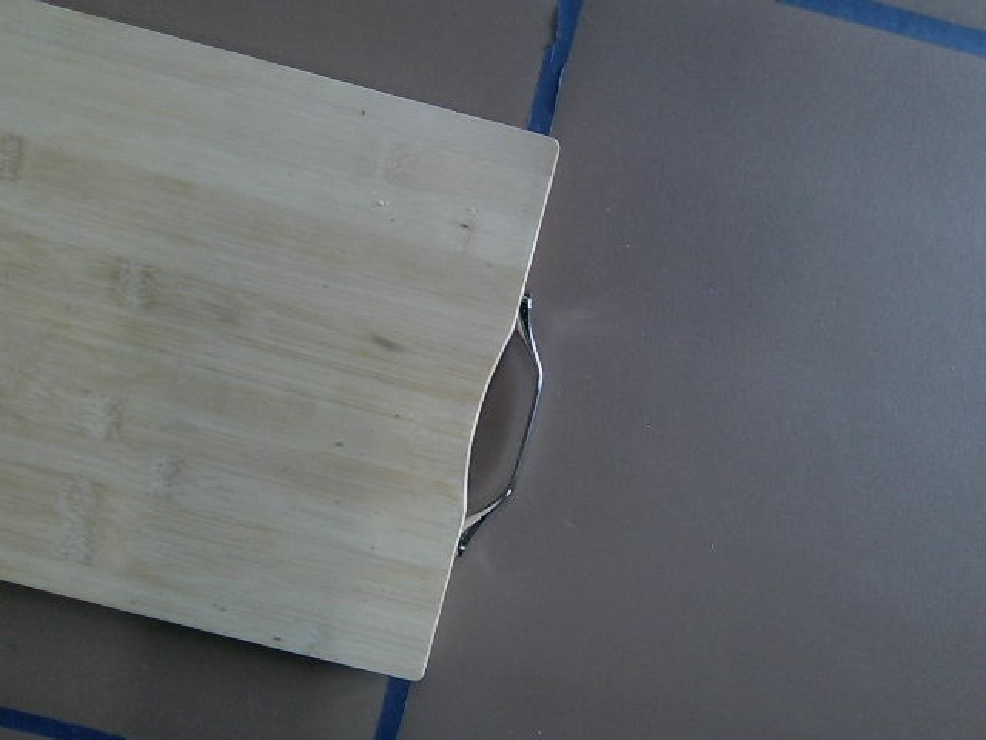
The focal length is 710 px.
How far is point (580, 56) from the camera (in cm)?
30.0
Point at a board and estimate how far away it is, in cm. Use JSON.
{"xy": [265, 262], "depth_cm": 29.5}
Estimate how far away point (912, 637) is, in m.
0.327
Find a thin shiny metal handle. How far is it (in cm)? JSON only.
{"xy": [521, 327], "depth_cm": 31.0}
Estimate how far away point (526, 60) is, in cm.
30.0
